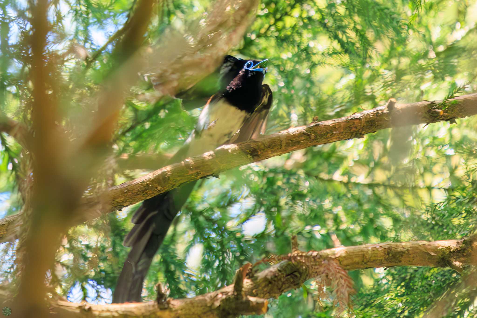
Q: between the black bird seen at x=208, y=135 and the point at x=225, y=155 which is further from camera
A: The black bird seen at x=208, y=135
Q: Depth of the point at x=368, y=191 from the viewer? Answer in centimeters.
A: 39.8 centimeters
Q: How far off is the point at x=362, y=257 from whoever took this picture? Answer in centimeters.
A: 29.9 centimeters
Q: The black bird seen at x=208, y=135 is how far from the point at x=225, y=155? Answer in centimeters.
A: 10.6 centimeters
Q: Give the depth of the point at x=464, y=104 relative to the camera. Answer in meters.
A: 0.320 meters
